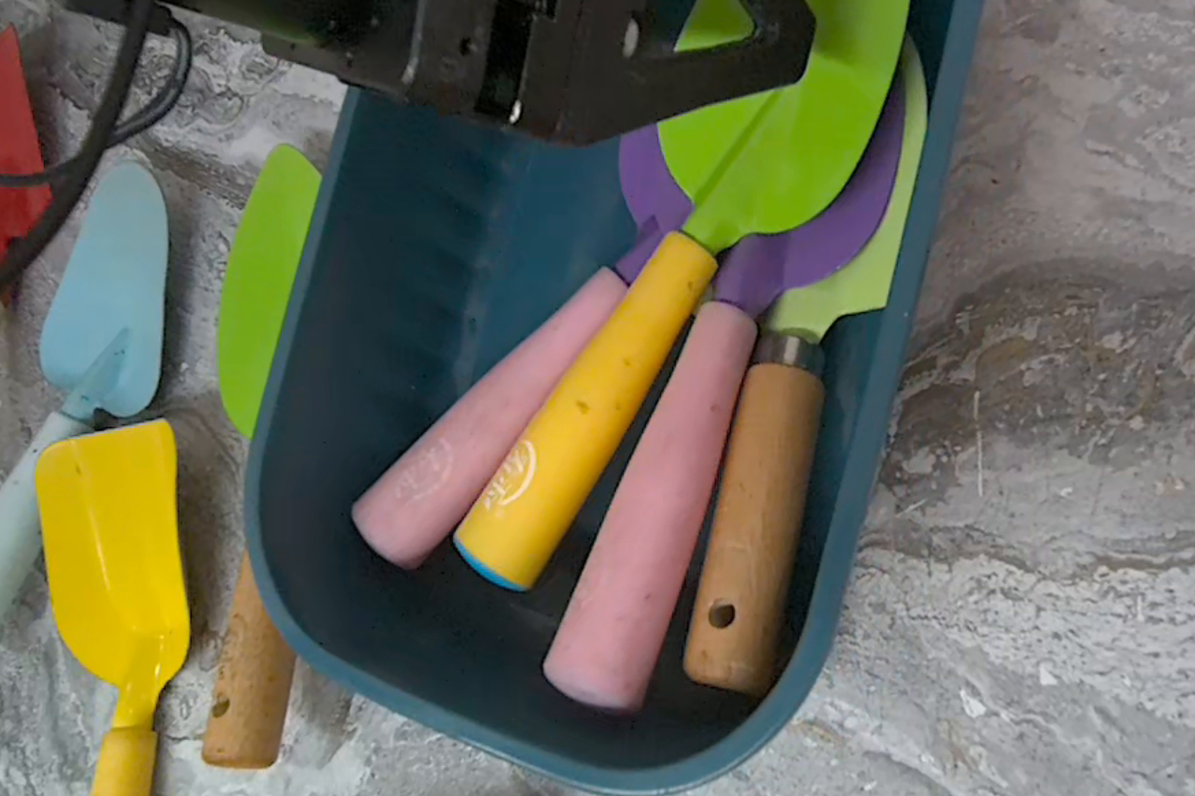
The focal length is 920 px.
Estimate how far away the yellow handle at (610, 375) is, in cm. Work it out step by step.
Actual size ≈ 10.1 cm
Endpoints: (485, 573), (696, 242)
Apparent size = √((696 - 485)² + (573 - 242)²) = 393 px
Depth = focal length × actual size / apparent size = 920 × 10.1 / 393 = 23.6 cm
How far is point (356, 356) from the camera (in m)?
0.267
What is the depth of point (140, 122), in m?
0.373
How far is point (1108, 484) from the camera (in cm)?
23.4
